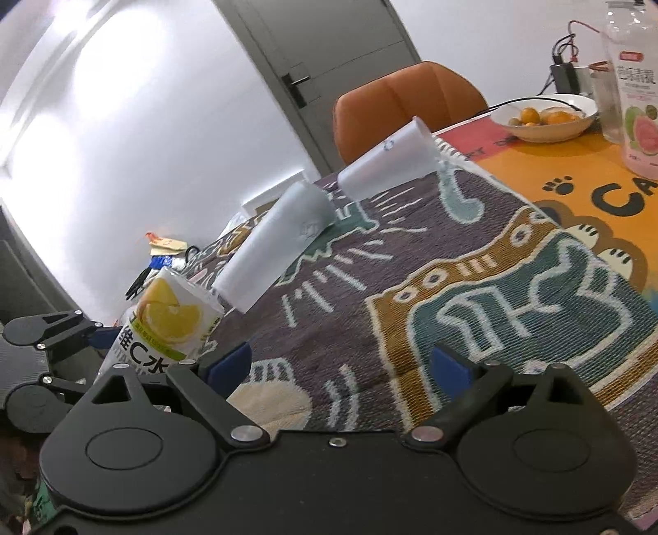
Comparing how far the surface at x=580, y=234 and the surface at x=75, y=265 are from the camera, the nearer is the surface at x=580, y=234.
Measured from the camera, the surface at x=512, y=111 is 0.43 meters away.
The segment joining the surface at x=509, y=223 and the surface at x=75, y=265 has a length of 2.95 meters.
Ranking the surface at x=143, y=50 and the surface at x=142, y=278 by depth, the farther comes out as the surface at x=142, y=278.
Looking through the camera, the surface at x=509, y=223 is about 0.24 meters away.
The surface at x=165, y=135 has a depth from the camera of 1.56 meters.
